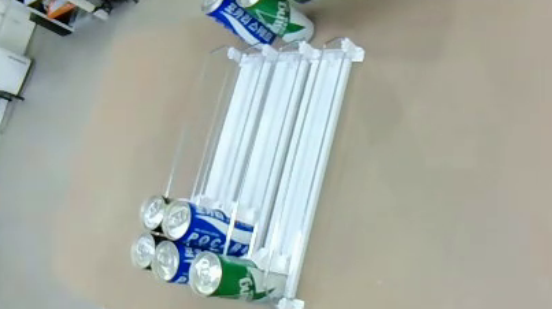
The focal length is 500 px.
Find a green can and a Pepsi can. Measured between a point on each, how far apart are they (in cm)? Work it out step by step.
Green can: pixel (218, 275), depth ≈ 54.8 cm
Pepsi can: pixel (193, 224), depth ≈ 59.9 cm
Offset across the image ≈ 7.0 cm
Depth offset = 59.9 - 54.8 = 5.1 cm
Total distance = √(offset across the image² + depth offset²) = √(7.0² + 5.1²) = 8.7 cm
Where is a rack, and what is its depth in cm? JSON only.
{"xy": [273, 125], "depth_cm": 73.6}
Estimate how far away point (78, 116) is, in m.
2.723
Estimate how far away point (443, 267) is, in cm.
56.3
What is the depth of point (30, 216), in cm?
282.1
